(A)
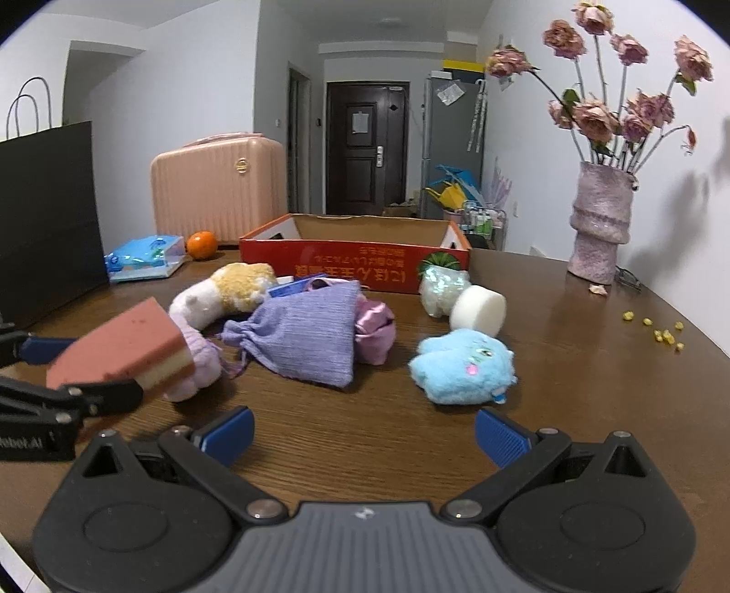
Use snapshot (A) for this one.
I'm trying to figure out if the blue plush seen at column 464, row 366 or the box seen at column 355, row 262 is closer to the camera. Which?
The blue plush
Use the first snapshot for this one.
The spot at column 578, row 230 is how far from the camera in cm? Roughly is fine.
57 cm
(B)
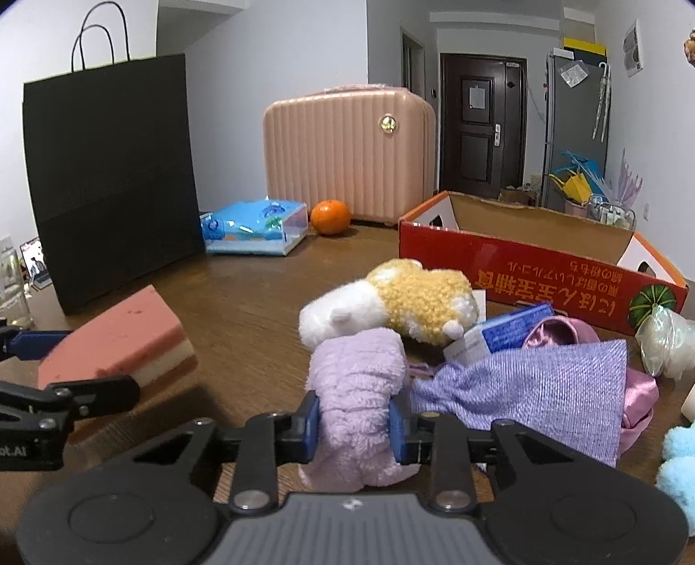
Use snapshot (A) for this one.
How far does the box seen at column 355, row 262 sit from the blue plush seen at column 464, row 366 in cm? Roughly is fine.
25 cm
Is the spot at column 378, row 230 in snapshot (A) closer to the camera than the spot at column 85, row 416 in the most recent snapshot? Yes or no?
No
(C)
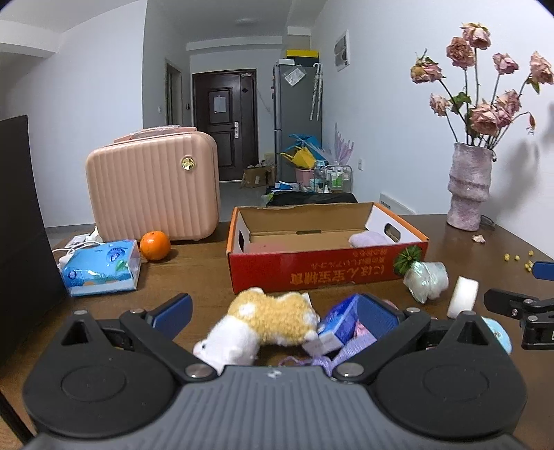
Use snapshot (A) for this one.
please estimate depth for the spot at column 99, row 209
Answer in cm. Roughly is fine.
283 cm
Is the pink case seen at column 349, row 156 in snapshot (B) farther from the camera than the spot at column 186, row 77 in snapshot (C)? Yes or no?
No
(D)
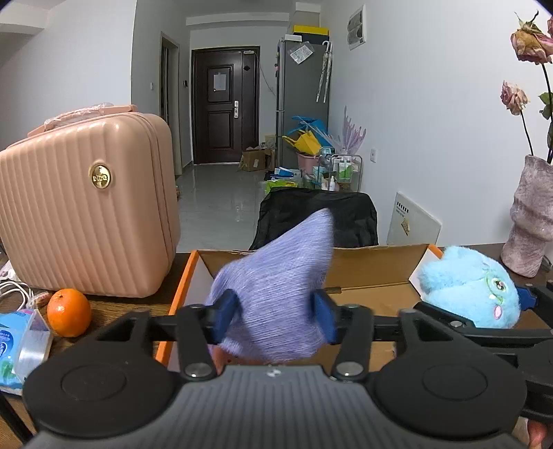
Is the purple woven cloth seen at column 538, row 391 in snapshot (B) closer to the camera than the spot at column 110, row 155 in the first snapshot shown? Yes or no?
Yes
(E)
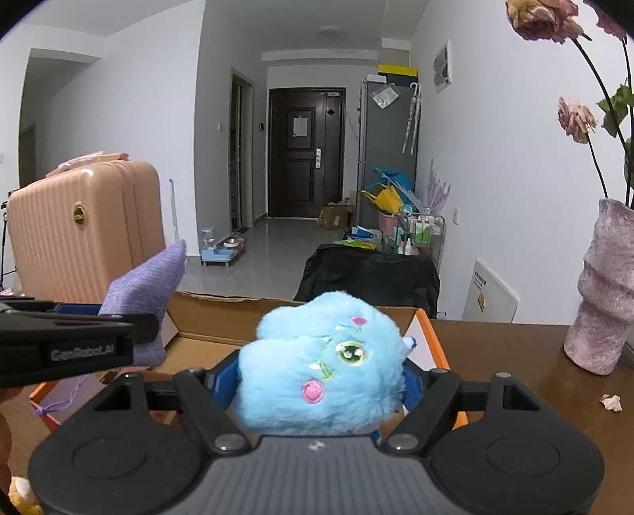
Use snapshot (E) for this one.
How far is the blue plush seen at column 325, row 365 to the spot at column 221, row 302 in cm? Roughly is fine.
25 cm
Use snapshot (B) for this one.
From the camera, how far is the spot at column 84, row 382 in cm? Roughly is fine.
12 cm
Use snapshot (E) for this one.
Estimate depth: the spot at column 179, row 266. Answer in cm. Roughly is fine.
18 cm
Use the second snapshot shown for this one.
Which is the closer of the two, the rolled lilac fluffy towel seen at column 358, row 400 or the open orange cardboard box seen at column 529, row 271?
The rolled lilac fluffy towel
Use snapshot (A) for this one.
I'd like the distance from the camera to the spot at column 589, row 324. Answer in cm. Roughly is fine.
41 cm
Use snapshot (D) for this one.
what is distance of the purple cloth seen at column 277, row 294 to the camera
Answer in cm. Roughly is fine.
14 cm
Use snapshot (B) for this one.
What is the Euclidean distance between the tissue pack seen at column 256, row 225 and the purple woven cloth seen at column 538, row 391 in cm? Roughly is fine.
41 cm
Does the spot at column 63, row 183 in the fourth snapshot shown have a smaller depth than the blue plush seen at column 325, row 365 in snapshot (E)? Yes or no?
No
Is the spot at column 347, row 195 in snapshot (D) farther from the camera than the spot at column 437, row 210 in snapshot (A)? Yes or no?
No
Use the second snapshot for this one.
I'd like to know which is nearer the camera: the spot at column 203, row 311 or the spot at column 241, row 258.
The spot at column 203, row 311
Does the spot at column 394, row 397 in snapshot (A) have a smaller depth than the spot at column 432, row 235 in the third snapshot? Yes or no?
Yes
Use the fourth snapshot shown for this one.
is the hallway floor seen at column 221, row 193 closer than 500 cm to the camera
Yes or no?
Yes
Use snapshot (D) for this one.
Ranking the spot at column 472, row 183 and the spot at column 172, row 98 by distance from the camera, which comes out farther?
The spot at column 172, row 98
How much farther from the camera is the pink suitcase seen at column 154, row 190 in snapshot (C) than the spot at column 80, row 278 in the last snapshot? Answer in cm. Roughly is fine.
18 cm
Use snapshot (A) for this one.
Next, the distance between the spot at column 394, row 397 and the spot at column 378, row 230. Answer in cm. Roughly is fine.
45 cm
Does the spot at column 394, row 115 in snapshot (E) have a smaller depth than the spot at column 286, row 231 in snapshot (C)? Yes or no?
No
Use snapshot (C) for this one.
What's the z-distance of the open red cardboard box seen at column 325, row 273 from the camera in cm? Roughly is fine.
38 cm
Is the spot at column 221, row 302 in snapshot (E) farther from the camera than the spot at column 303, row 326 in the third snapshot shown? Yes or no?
Yes
